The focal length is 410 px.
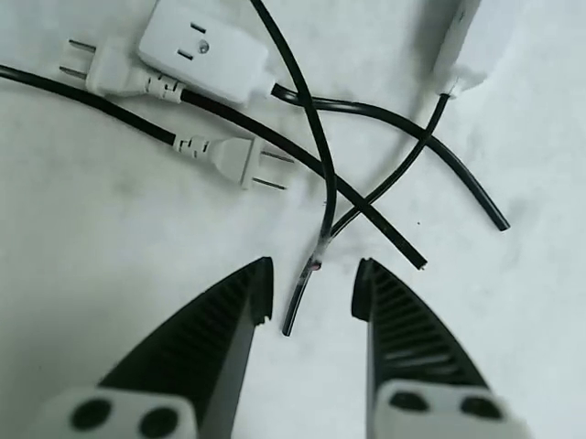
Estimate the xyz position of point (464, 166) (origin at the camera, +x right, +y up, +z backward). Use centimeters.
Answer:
(7.5, 2.4, -19.1)

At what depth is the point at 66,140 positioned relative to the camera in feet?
0.611

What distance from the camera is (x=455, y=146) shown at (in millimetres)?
193

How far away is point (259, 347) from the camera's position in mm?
194

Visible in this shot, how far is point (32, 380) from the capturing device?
190mm

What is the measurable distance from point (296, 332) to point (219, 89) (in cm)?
11.4

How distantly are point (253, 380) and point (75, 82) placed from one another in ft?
0.519

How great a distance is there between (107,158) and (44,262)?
0.182 feet

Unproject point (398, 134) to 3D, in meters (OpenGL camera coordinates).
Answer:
(0.045, 0.039, -0.191)

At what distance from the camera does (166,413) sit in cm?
7.3

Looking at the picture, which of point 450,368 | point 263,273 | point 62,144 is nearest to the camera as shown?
point 450,368

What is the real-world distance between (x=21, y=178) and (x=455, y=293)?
0.206 m

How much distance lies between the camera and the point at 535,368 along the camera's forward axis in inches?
7.85

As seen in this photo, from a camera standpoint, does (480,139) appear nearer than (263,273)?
No

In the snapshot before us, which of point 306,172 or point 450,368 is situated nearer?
point 450,368

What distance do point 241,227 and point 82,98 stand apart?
0.089 meters

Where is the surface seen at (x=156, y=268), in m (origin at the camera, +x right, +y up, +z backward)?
(-0.067, -0.022, -0.190)

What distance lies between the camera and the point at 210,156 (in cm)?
17.8

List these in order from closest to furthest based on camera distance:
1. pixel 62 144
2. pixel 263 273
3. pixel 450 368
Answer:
pixel 450 368 < pixel 263 273 < pixel 62 144

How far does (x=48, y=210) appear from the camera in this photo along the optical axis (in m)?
0.187

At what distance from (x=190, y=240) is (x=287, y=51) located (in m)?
0.095

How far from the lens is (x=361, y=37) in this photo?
0.619ft

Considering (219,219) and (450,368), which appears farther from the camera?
(219,219)
